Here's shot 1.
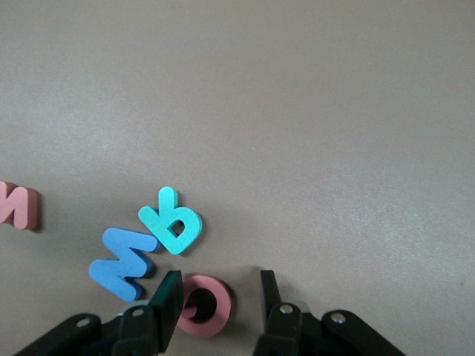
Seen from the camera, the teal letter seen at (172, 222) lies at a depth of 16 cm.
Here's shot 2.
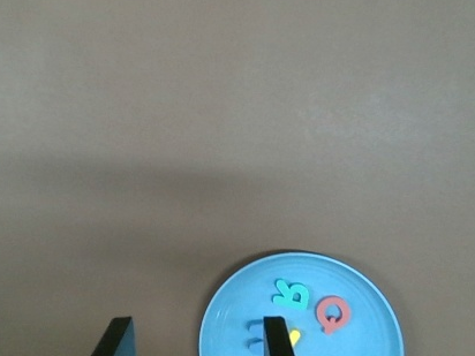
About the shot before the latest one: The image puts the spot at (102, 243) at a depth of 17 cm.
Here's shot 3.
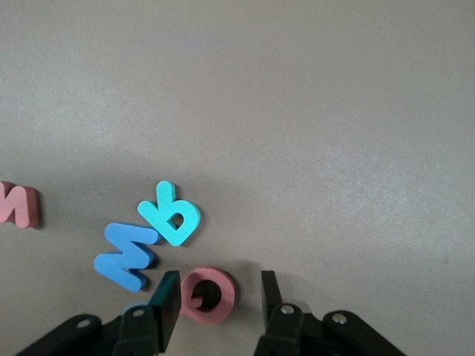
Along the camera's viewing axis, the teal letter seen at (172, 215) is 17 cm out.
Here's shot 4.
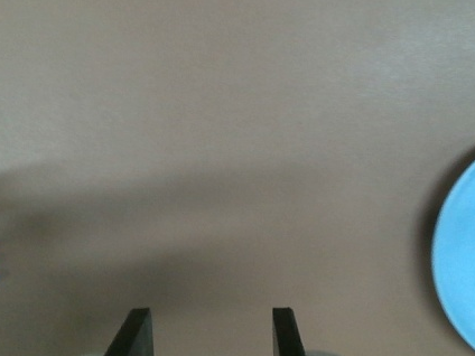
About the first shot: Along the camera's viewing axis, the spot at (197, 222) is 16 cm out.
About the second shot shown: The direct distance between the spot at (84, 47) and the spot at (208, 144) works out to 17 cm.
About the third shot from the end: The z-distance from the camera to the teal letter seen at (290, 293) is 45 cm.
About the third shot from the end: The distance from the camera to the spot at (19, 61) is 48 cm.
